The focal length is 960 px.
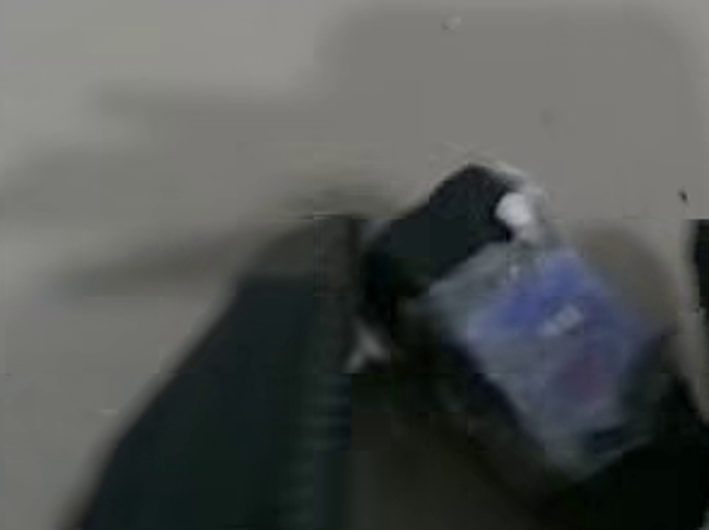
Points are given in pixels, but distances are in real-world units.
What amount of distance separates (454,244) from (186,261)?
0.038 meters

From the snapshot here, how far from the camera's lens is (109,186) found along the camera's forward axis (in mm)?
125

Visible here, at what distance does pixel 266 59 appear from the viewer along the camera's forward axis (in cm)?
13.3

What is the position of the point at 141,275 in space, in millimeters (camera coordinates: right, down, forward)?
(-25, 1, 118)

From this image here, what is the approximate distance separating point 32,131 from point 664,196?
8.3 cm

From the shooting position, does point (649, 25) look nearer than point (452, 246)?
No

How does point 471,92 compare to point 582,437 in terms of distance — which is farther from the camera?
point 471,92

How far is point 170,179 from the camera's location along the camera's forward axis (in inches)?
4.91

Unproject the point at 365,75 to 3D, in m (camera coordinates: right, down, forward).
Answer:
(0.002, -0.027, 0.131)

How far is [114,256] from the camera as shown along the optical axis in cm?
12.0

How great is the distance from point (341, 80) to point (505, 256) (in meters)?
0.047

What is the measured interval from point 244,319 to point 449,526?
0.113 ft

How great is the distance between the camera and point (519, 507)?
98 mm

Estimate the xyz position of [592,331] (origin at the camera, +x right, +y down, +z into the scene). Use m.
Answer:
(0.023, 0.006, 0.091)

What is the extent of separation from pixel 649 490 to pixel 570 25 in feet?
0.240

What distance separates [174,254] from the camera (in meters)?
0.119

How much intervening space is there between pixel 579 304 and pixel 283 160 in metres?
0.049

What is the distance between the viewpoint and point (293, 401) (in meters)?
0.072

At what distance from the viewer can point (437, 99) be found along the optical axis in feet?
0.422

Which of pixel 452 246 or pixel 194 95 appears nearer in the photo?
pixel 452 246

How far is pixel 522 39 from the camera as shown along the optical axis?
133mm
